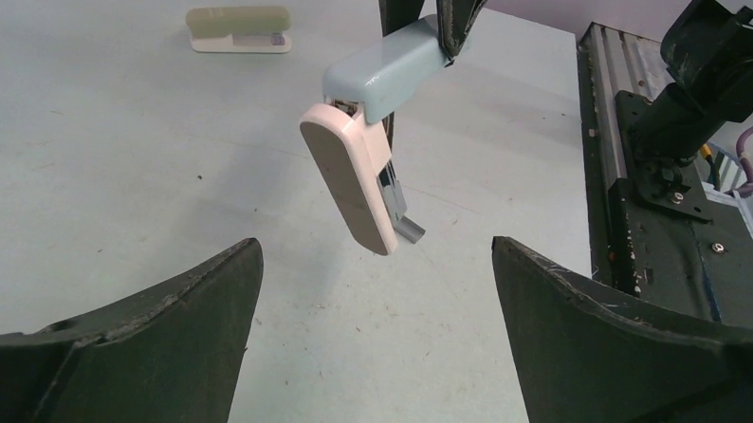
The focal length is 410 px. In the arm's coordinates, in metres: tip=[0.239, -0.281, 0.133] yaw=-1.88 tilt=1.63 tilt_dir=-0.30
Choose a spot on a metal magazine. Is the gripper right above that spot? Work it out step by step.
Metal magazine: pixel (394, 195)
Going straight down, the gripper lands at: (349, 371)
Offset right in the image: about 0.012 m
Offset up in the image: about 0.052 m
Image right, in the arm's axes = (cos(yaw), sin(yaw)) = (cos(-1.88), sin(-1.88)) = (-0.304, -0.953)
Image up, in the arm's axes = (-sin(yaw), cos(yaw)) = (0.953, -0.304)
Move = offset right * image right + offset up * image up = 0.012 * (-0.304, -0.953) + 0.052 * (0.953, -0.304) = (0.046, -0.027) m
New position = tip + move = (0.239, -0.281) + (0.046, -0.027) = (0.285, -0.308) m
Distance to move = sqrt(0.046^2 + (-0.027)^2) = 0.053 m
Lined up (within 0.02 m)? 0.053 >= 0.02, so no
